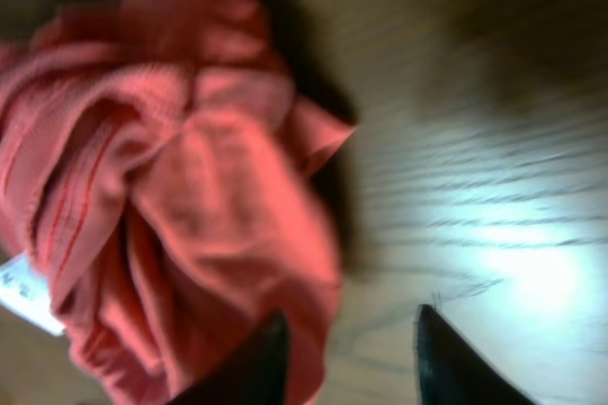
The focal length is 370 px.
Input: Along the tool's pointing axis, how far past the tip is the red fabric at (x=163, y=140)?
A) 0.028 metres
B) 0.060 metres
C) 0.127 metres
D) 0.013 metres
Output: B
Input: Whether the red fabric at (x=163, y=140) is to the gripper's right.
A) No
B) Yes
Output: A
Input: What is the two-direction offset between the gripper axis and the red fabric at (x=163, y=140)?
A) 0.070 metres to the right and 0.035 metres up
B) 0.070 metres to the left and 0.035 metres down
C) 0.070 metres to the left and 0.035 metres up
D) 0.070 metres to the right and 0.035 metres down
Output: C
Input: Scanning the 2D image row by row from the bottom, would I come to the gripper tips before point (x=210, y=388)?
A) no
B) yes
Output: A
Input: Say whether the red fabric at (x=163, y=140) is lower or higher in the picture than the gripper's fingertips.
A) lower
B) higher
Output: B
